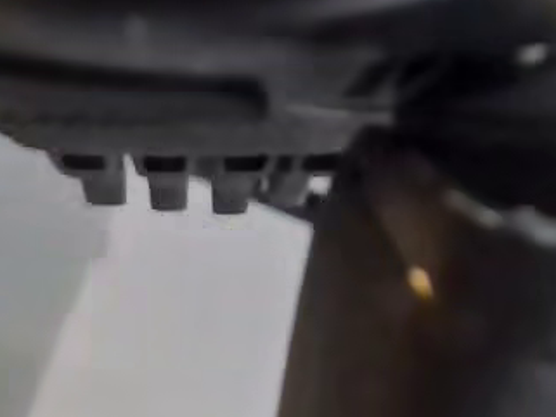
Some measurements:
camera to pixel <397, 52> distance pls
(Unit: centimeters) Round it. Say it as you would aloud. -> Five centimetres.
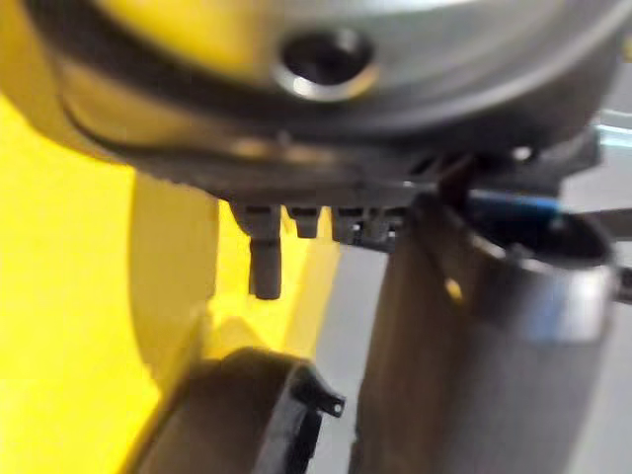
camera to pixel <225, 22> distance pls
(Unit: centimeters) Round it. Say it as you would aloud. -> Four centimetres.
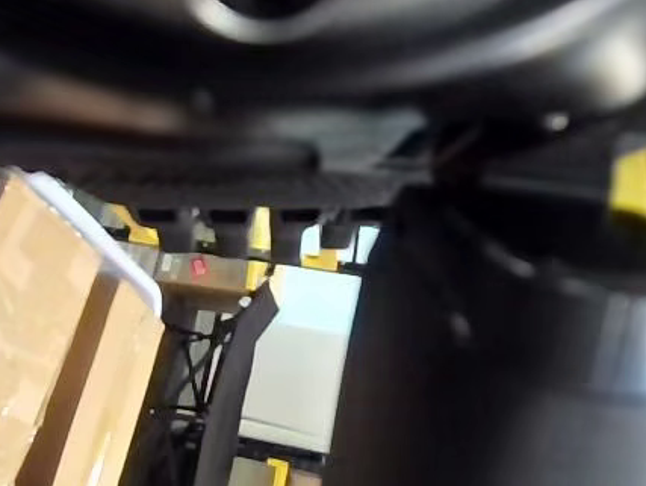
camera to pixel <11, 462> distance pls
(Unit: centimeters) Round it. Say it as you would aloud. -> Thirty-six centimetres.
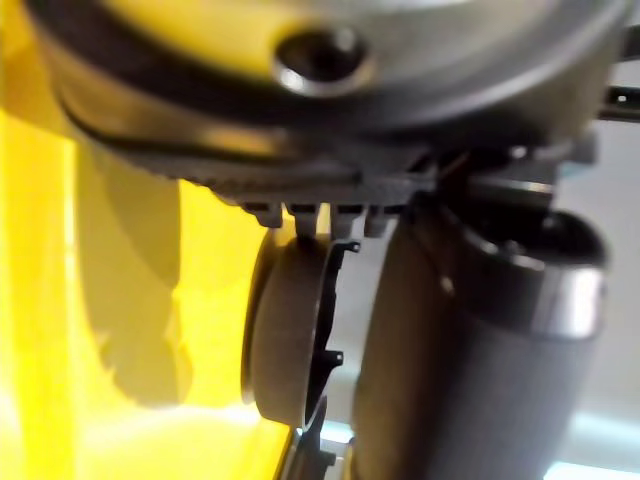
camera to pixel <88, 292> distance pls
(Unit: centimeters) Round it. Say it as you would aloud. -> Nine centimetres.
